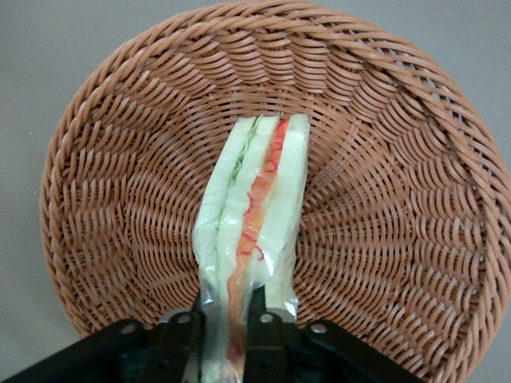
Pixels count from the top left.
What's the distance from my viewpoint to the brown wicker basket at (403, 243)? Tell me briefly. About 21.6 cm.
